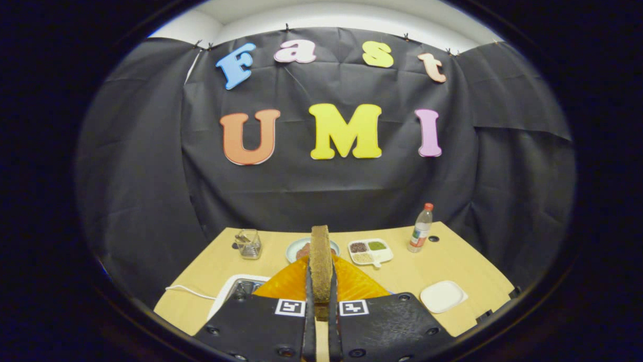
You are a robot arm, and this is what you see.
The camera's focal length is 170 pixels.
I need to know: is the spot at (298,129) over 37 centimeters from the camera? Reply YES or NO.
YES
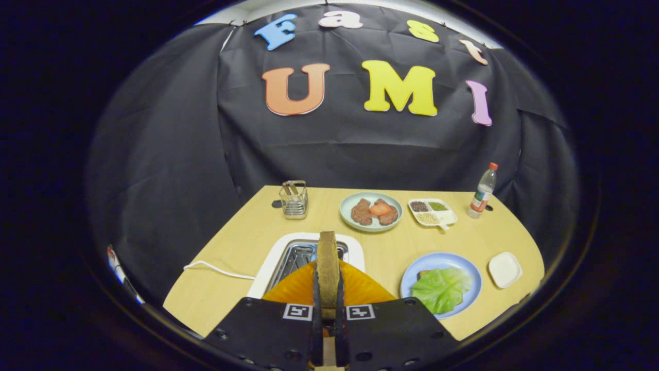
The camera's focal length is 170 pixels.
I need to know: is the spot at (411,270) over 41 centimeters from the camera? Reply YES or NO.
NO
